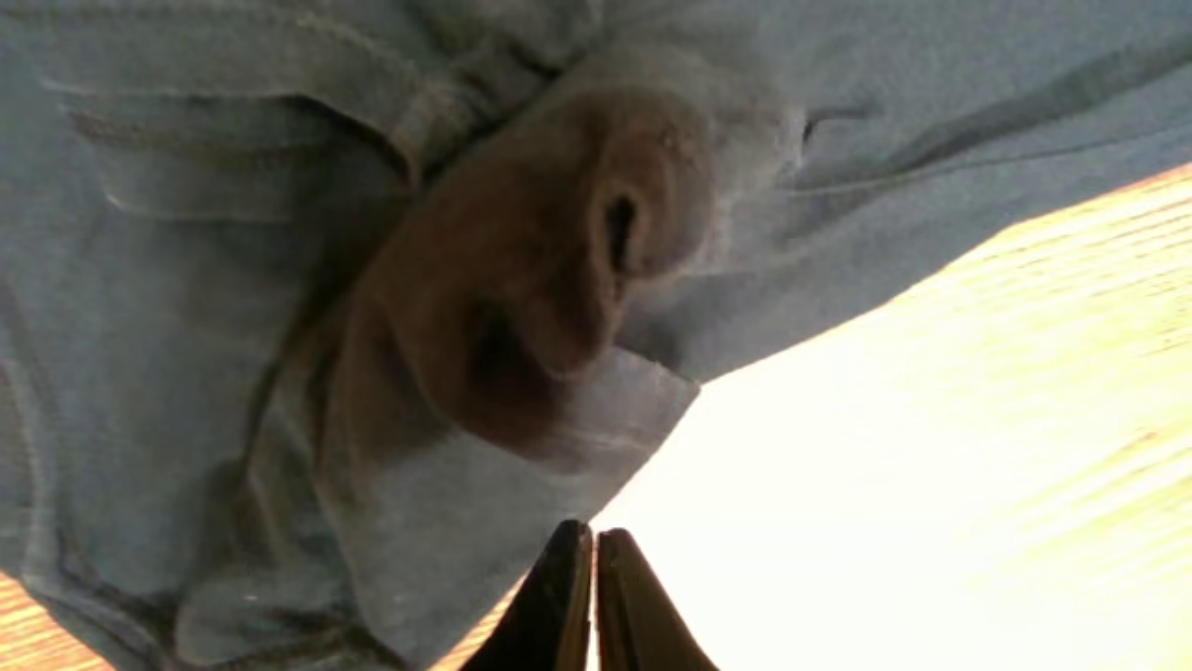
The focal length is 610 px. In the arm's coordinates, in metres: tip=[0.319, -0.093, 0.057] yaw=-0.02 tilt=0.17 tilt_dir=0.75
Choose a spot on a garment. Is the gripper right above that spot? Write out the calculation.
Garment: at (263, 519)
Going straight down, the gripper lands at: (564, 381)
Error right in the picture ≈ -0.077 m
Error up in the picture ≈ -0.032 m
Picture right, in the arm's axes = (cos(yaw), sin(yaw)) = (cos(-0.02), sin(-0.02)) = (1.000, -0.020)
Picture up, in the arm's axes = (-sin(yaw), cos(yaw)) = (0.020, 1.000)
Move = error right * picture right + error up * picture up = -0.077 * (1.000, -0.020) + (-0.032) * (0.020, 1.000) = (-0.078, -0.030) m
Target = tip + move = (0.319, -0.093) + (-0.078, -0.030) = (0.241, -0.123) m
Distance to move = sqrt((-0.078)^2 + (-0.030)^2) = 0.084 m
Lined up (within 0.02 m)? 0.084 >= 0.02, so no
